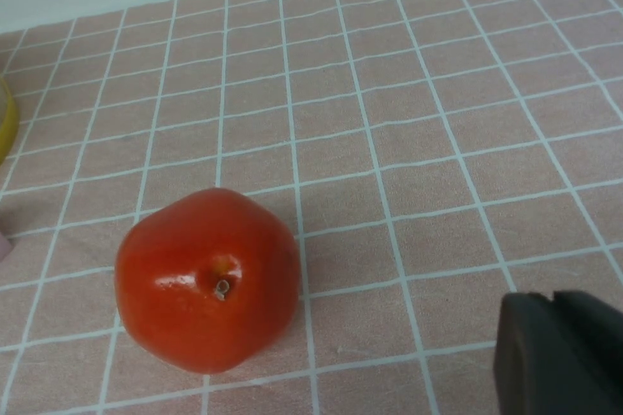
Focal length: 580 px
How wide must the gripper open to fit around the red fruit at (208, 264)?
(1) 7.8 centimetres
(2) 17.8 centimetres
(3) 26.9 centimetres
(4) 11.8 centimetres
1
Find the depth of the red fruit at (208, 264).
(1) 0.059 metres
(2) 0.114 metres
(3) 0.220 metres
3
